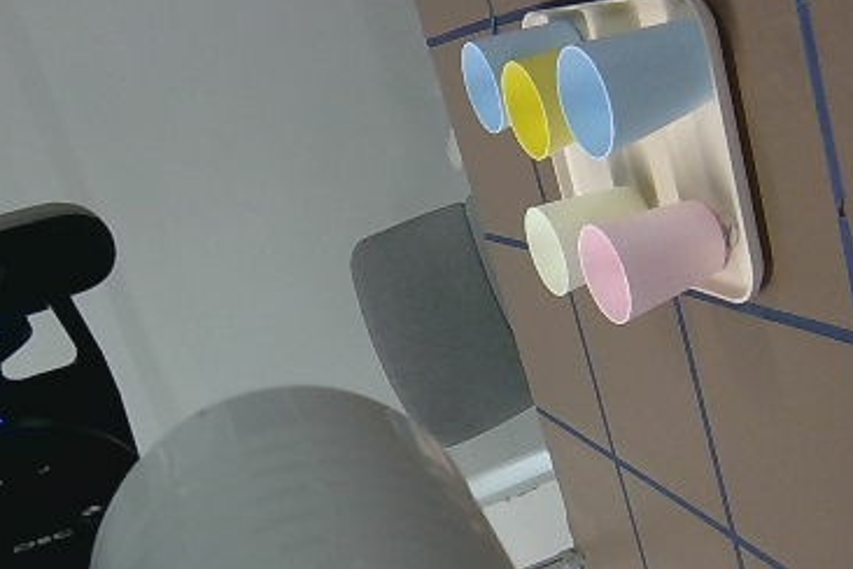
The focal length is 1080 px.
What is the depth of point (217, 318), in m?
2.294
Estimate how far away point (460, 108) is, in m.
1.226
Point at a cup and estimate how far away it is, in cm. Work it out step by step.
Pixel: (639, 260)
Edges: (588, 282), (719, 217)
Size in the image = √((719 − 588)² + (282 − 217)²) = 146 px
Physical size ≈ 10.0 cm
Distance from the camera = focal length × physical size / size in the image = 1080 × 10.0 / 146 = 74.0 cm
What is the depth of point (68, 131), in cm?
216.0
